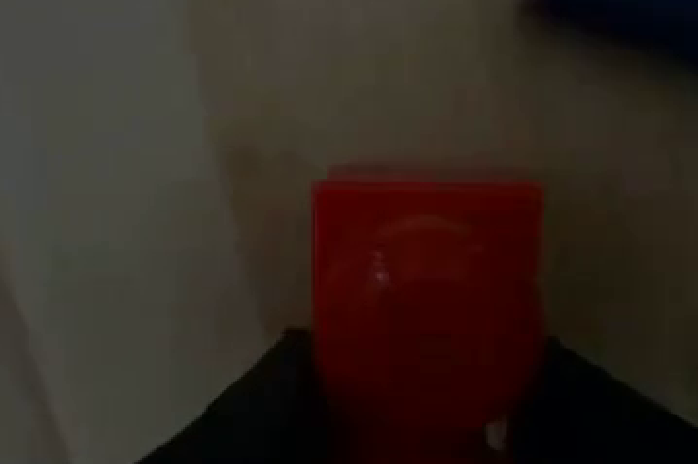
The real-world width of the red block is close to 2.8 cm.
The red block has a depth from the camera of 7.2 cm.
